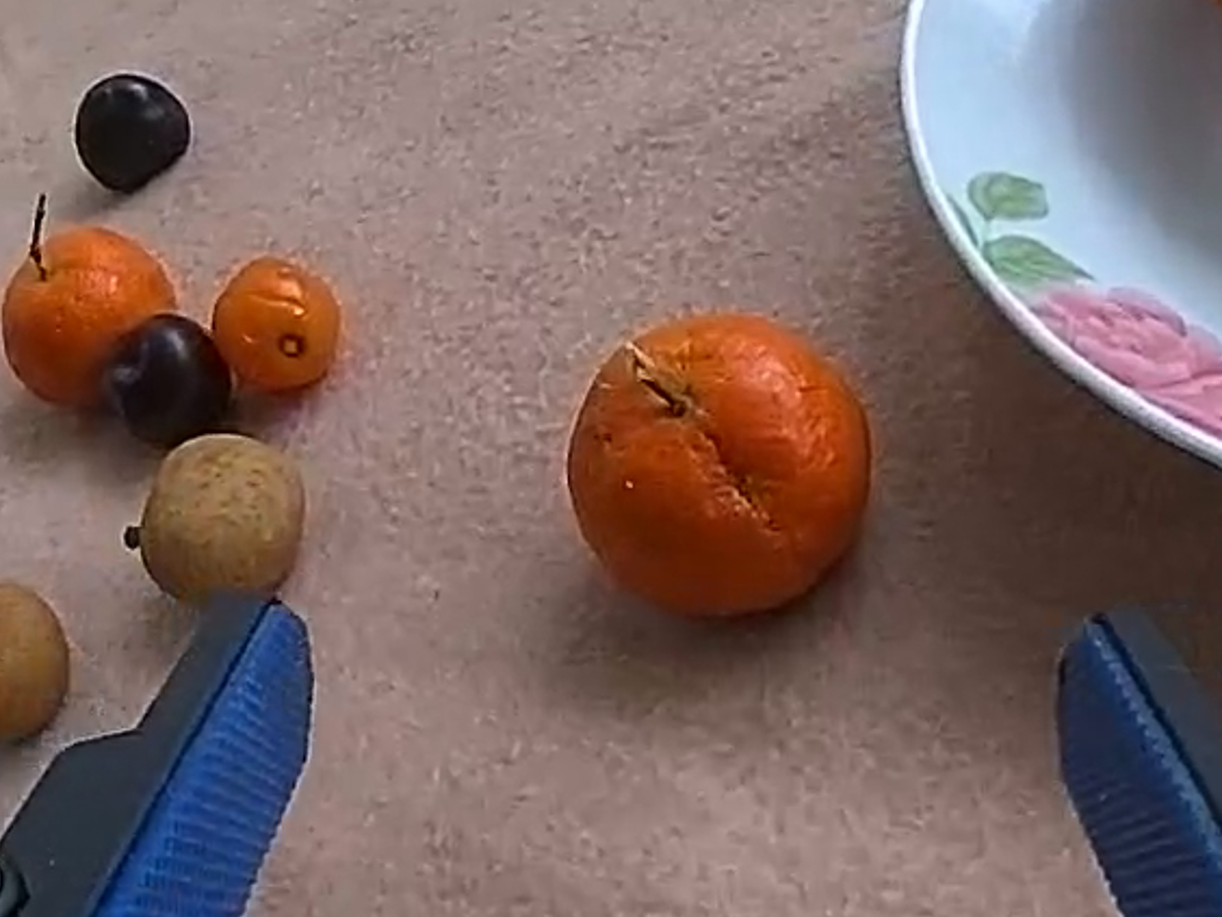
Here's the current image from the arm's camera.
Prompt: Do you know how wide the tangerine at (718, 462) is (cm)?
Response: Around 4.0 centimeters.

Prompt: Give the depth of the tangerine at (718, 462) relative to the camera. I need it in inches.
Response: Around 6.6 inches.

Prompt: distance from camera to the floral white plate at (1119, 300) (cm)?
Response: Around 17.0 centimeters.

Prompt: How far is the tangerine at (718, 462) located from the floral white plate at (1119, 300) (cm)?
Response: Around 5.7 centimeters.

